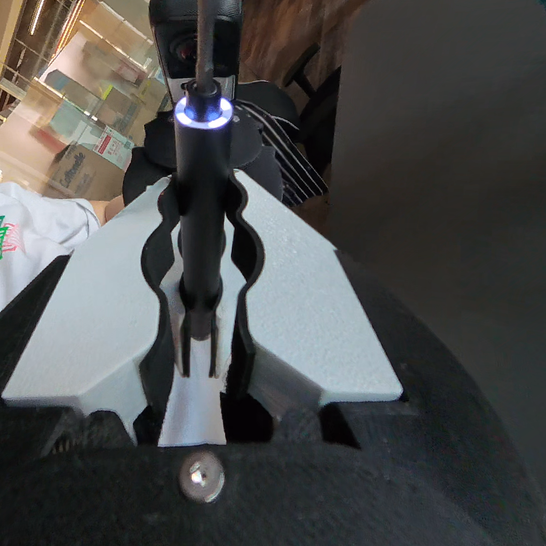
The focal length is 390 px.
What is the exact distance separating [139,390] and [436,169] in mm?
166

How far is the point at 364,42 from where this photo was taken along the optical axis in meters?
0.29

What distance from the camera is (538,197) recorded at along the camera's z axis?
14.9 cm

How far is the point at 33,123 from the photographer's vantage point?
2.10m

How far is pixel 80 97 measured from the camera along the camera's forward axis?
233.2 centimetres

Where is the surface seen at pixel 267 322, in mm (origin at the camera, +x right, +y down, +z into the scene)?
(-2, 9, 80)

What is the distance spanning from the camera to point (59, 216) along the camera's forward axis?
38.2 centimetres

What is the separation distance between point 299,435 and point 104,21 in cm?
350.5

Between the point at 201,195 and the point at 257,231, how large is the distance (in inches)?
1.13

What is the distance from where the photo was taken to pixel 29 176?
6.691ft

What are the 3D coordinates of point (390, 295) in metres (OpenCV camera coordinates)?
(0.024, 0.004, 0.090)

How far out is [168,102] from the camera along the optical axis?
2.72 m

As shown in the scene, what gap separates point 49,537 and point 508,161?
18.1 cm

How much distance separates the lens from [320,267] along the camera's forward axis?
0.307 ft

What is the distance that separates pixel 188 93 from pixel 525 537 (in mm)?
103

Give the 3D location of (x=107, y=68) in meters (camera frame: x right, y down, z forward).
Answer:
(-1.244, -1.546, 2.532)

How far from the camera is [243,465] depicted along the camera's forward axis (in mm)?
56

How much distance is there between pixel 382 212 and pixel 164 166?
120 millimetres
